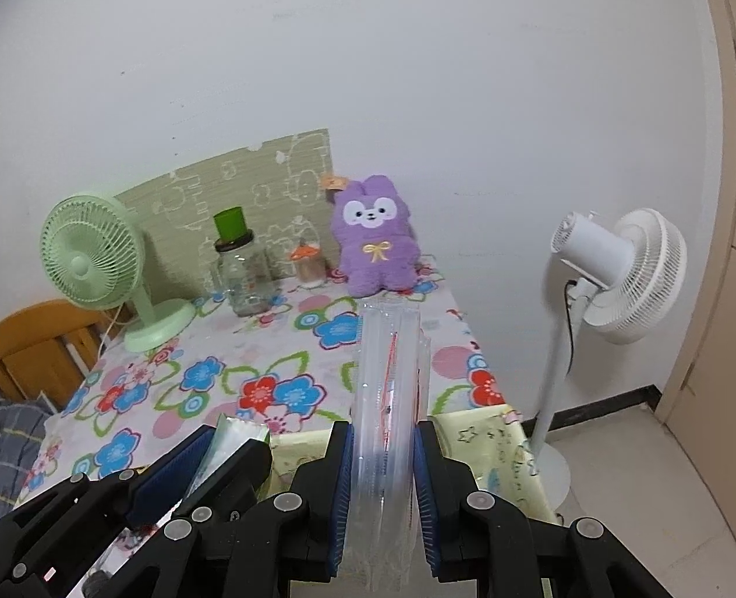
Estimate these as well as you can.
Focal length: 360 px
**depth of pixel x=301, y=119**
about 60.2 centimetres

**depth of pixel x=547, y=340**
about 86.9 centimetres

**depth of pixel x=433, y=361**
about 43.3 centimetres

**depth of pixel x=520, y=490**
about 18.5 centimetres

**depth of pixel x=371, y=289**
about 59.7 centimetres

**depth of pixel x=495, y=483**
about 23.0 centimetres

